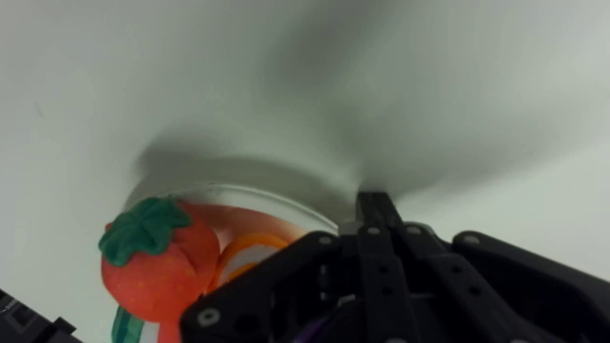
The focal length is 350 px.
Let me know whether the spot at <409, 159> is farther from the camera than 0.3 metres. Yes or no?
no
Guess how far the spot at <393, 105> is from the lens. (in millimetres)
148 millimetres
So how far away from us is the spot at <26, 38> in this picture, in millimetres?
159 millimetres
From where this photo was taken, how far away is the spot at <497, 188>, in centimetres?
16.2 centimetres
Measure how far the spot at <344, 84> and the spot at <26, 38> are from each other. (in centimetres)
14.6 centimetres
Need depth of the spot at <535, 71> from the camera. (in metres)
0.132 metres
